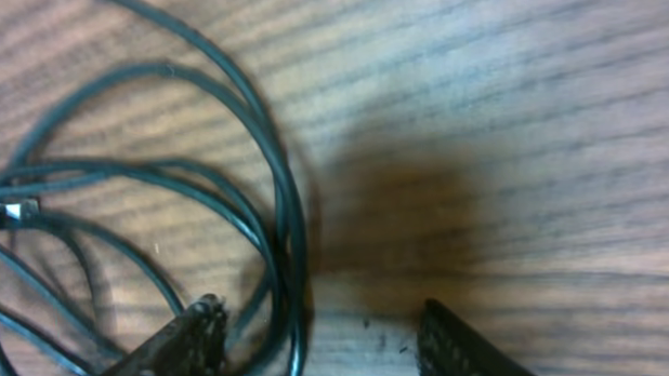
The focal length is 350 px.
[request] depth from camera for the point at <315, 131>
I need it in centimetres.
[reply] 10.3 cm.
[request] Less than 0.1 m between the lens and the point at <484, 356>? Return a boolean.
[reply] True
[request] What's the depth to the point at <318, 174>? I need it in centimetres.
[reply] 10.3 cm.
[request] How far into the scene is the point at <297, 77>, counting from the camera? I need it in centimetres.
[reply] 10.2 cm.
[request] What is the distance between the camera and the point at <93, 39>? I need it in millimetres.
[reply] 117 mm.
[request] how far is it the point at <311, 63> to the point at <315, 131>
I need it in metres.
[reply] 0.020 m.
